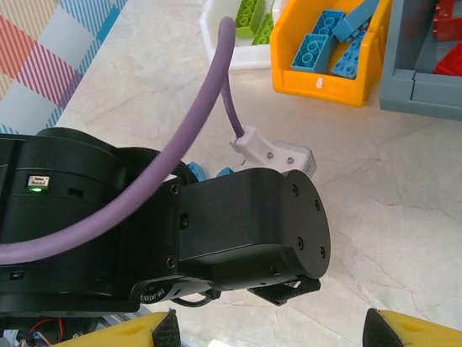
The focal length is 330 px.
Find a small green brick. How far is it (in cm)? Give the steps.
Position in the image: (244, 21)
Opposite edges: (237, 15), (260, 21)
Size in the image = sqrt((260 - 237)^2 + (21 - 15)^2) = 24 px
Physical size: about 3.7 cm
Depth = focal length * physical size / size in the image = 330 * 3.7 / 24 = 50.9 cm
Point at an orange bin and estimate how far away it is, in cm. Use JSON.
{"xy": [300, 16], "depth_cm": 40.1}
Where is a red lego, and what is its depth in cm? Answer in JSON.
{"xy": [449, 29], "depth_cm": 35.6}
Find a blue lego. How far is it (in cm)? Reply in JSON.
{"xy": [352, 21], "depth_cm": 38.3}
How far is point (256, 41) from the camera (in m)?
0.48
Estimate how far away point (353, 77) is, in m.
0.39
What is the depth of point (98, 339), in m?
0.07
